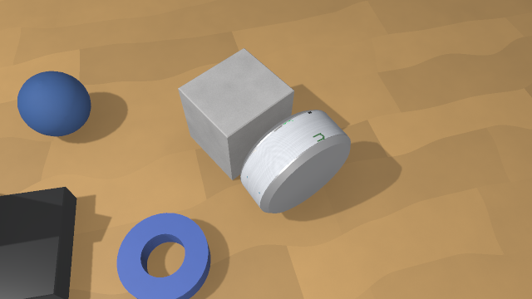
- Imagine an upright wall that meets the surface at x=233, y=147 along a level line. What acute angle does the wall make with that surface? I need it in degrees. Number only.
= 0
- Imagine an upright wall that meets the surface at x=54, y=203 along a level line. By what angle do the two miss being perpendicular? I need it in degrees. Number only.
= 0
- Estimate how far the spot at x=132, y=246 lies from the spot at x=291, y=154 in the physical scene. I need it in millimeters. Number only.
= 137
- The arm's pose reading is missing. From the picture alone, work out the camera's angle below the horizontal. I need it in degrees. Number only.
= 59
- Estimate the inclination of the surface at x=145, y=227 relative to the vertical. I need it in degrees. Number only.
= 90
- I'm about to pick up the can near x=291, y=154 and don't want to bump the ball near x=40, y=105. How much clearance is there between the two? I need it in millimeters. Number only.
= 153
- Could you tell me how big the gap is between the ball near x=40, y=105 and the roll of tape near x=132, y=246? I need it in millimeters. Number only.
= 109
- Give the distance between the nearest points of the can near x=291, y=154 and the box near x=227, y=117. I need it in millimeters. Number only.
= 17
